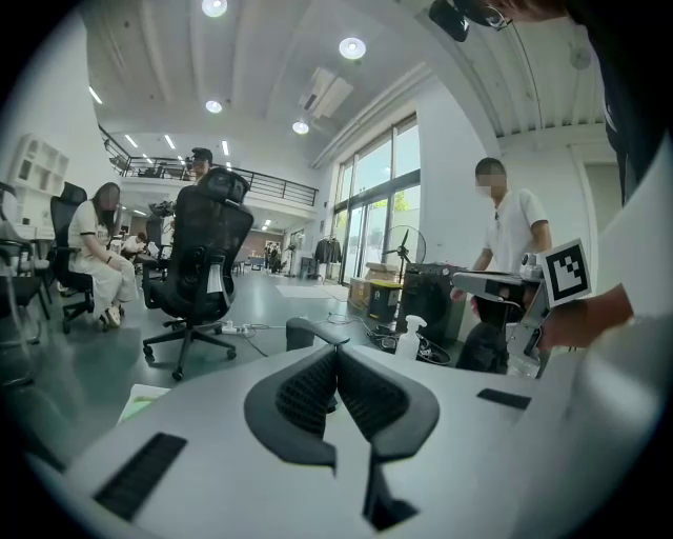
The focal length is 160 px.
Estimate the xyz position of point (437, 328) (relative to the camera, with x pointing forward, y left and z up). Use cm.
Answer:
(140.8, -105.1, -63.1)

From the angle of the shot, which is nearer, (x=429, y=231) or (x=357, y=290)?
(x=429, y=231)

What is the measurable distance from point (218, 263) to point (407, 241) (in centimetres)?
304.6

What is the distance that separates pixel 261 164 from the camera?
17.497ft

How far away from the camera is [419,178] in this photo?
2.84m

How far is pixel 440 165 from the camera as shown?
7.125ft

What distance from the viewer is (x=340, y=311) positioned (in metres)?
2.57

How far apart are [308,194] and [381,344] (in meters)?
6.65

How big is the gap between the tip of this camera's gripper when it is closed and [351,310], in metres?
2.69

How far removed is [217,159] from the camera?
4.72m

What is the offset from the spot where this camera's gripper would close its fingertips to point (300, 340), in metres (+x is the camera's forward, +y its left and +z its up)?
(0.110, 0.060, -0.055)

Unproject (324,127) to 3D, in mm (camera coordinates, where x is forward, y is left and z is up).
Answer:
(4665, 399, 5062)

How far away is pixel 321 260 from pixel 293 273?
2.09 meters

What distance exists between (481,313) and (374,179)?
4868mm

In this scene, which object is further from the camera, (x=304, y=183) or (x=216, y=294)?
(x=304, y=183)

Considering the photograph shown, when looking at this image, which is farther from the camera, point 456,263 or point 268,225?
point 268,225

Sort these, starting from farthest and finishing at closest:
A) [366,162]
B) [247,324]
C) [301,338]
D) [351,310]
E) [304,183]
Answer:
1. [304,183]
2. [366,162]
3. [351,310]
4. [247,324]
5. [301,338]

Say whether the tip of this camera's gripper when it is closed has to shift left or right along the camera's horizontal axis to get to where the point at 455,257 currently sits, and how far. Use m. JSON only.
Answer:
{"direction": "right", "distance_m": 1.737}

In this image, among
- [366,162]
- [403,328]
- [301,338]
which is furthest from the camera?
[366,162]

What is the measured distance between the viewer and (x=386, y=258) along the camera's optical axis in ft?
12.00

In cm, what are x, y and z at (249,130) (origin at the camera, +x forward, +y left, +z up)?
(465.5, 338.2, 543.9)

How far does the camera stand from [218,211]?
0.70 metres

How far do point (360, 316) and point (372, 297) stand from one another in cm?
35.8

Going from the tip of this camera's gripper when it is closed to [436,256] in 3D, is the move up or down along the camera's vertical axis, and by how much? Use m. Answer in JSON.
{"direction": "up", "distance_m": 0.230}

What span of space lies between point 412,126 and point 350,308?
466.0cm

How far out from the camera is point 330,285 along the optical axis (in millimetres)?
4801

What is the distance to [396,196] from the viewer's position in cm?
350.9
